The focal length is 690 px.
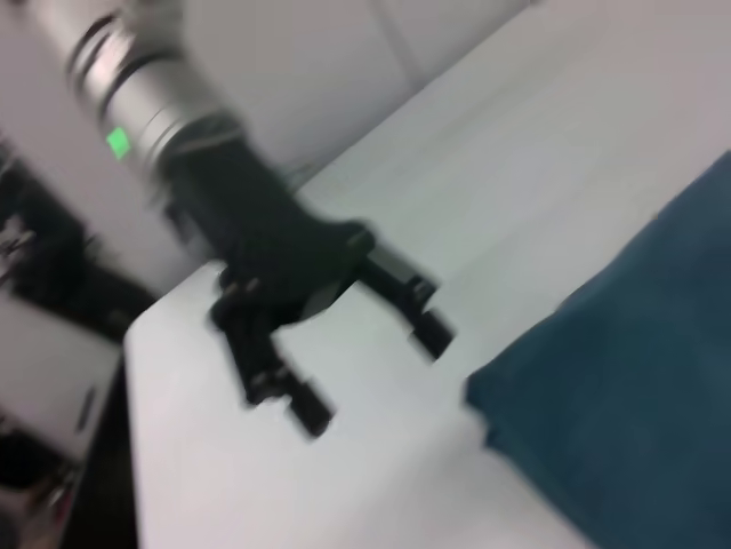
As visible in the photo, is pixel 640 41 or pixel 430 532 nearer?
pixel 430 532

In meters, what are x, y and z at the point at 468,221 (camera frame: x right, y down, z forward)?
(0.077, -0.045, 0.555)

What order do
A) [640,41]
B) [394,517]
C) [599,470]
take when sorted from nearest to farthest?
[599,470] → [394,517] → [640,41]

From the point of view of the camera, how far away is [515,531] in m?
0.341

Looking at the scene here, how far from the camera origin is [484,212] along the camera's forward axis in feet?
1.811

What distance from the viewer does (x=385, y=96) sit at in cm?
81.3

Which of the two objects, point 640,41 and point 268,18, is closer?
point 640,41

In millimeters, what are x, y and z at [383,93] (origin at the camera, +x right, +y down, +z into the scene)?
(12, -215, 810)

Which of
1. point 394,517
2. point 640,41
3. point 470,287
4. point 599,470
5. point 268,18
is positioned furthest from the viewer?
point 268,18

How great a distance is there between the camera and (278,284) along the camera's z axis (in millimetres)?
292

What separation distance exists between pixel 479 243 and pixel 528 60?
0.883 feet

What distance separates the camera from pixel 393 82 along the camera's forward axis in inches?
31.85

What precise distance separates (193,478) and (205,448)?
2.6cm

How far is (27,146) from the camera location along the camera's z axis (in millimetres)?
689

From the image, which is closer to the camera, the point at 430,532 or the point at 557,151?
the point at 430,532

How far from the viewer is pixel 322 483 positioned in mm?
436

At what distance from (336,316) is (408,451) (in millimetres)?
173

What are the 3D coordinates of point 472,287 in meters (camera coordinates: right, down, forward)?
(0.071, 0.007, 0.492)

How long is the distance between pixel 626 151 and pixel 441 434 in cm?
25.1

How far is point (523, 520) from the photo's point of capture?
342 mm

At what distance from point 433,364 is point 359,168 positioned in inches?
13.46

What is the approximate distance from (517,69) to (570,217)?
0.894 ft

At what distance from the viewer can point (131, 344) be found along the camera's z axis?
29.19 inches
